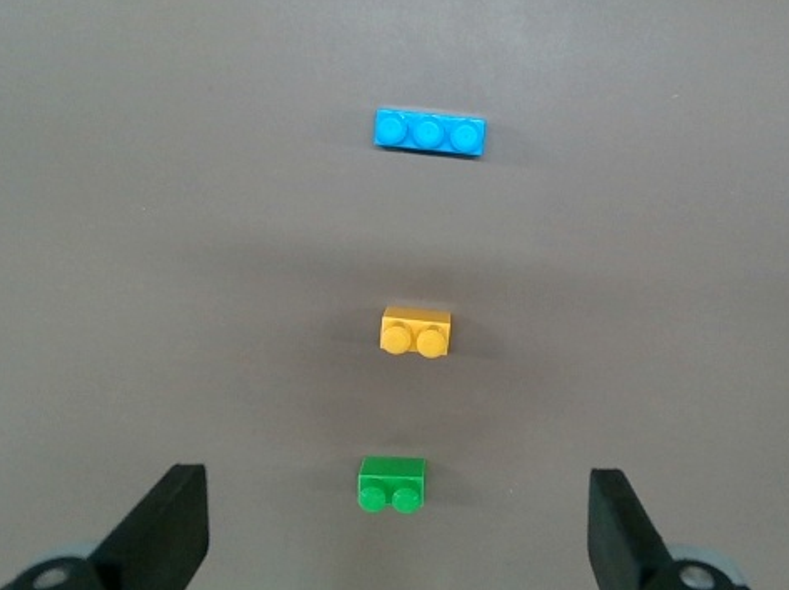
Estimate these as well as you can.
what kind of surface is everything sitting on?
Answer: a plain, greyish flat surface
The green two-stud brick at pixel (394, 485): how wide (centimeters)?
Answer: 6
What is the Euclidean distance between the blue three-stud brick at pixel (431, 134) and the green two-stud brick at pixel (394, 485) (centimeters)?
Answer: 34
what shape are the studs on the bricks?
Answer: the studs are round.
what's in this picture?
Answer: three toy bricks in blue, yellow and green sit spaced apart on a plain grey surface, with two dark gripper fingers at the bottom corners.
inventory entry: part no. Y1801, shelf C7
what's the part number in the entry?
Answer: the part number is Y1801.
